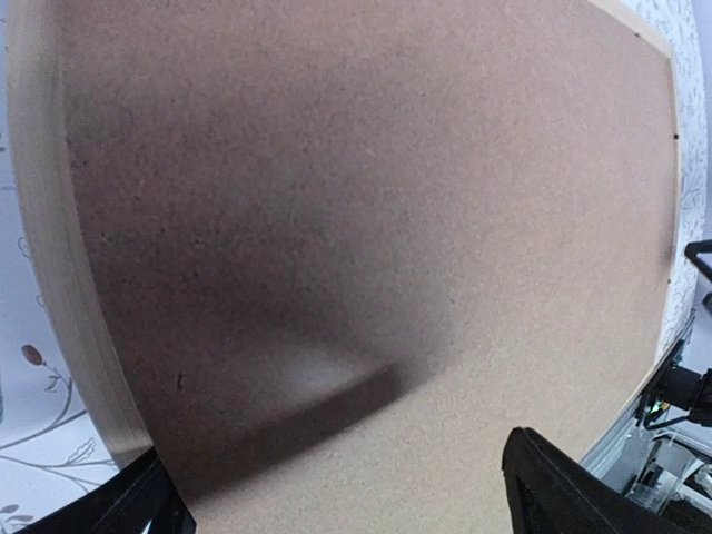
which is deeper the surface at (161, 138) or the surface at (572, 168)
the surface at (572, 168)
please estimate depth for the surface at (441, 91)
0.132 m
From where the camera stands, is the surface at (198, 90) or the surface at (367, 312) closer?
the surface at (198, 90)
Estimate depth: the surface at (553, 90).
0.157 m
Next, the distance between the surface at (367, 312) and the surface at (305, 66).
0.085 m
